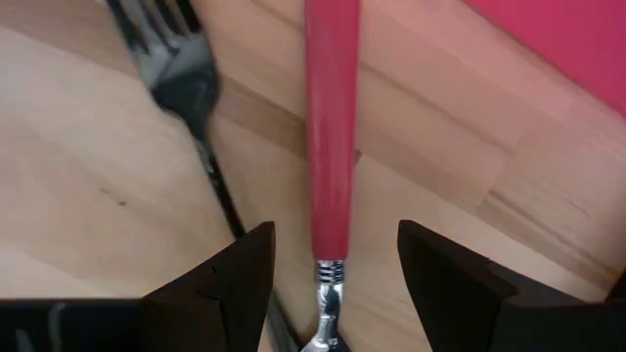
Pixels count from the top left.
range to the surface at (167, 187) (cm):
11
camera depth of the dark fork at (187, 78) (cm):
11
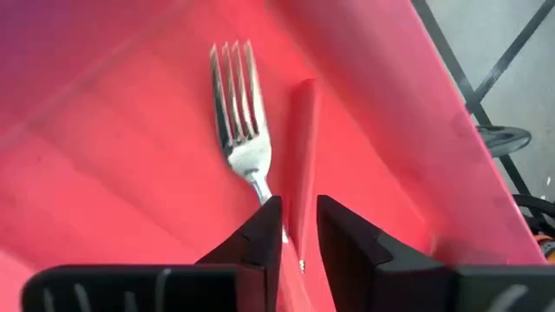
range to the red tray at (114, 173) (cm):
13
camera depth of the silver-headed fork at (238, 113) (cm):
14
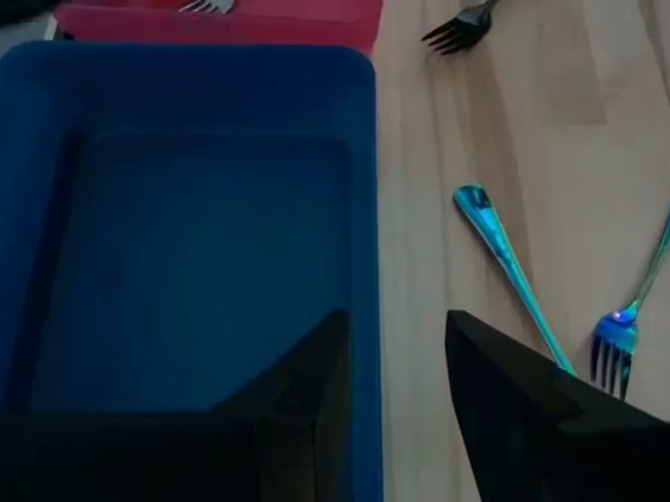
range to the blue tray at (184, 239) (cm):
27
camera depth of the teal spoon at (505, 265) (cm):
25
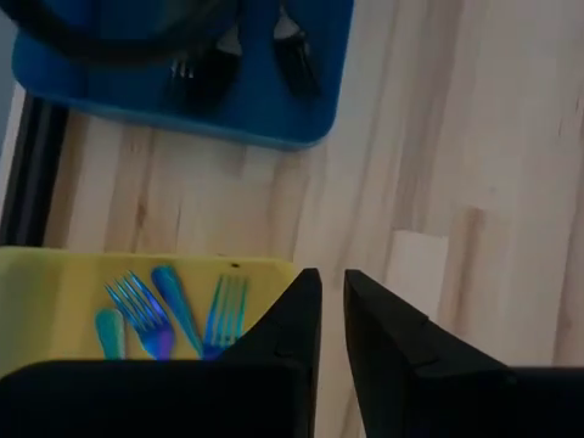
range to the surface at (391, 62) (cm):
29
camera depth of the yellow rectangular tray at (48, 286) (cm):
28
